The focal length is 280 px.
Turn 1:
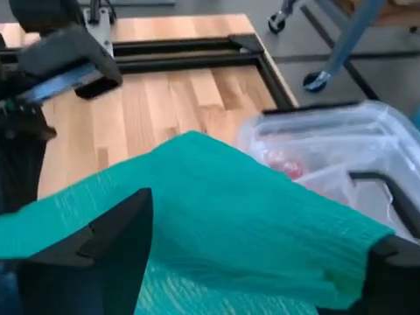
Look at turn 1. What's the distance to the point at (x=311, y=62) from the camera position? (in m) Somewhere near 1.91 meters.
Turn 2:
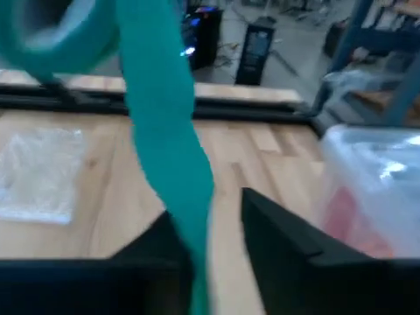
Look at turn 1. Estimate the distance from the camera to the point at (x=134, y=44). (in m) 0.54 meters, roughly.
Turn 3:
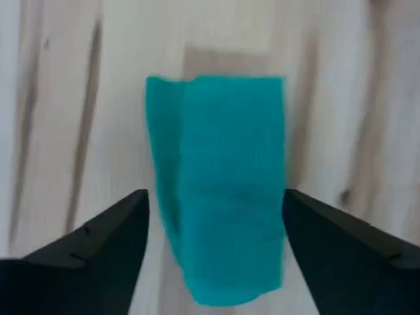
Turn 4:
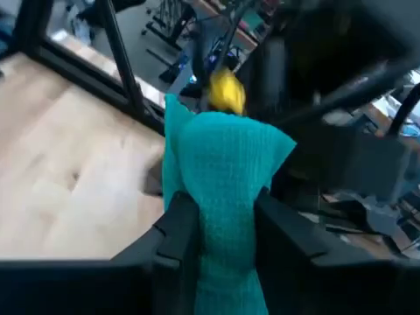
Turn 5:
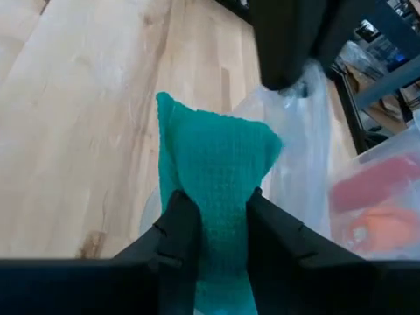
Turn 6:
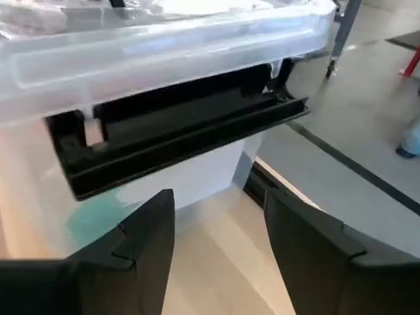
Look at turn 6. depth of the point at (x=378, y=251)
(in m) That's 0.06 meters.
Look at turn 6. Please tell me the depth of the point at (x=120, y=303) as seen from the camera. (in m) Around 0.05 meters.
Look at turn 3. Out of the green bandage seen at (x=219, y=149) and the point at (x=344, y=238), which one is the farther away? That's the green bandage seen at (x=219, y=149).
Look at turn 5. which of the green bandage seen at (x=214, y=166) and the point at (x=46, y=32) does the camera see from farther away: I think the point at (x=46, y=32).
